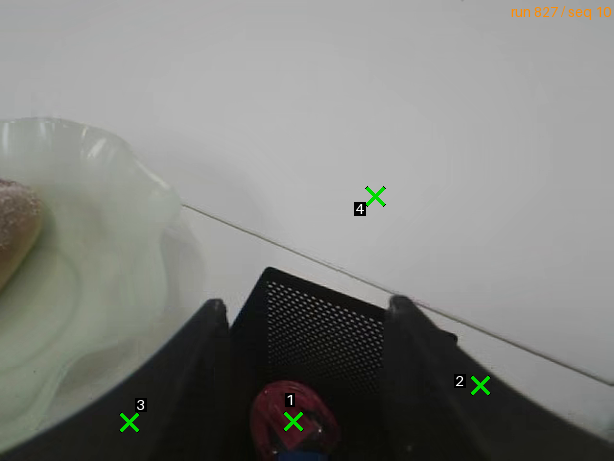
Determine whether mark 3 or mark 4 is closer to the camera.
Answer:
Pretty sure it's mark 3.
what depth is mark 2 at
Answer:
Its depth is about 78 millimetres.
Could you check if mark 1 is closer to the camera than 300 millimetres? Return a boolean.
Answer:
True
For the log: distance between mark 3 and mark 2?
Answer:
55 millimetres
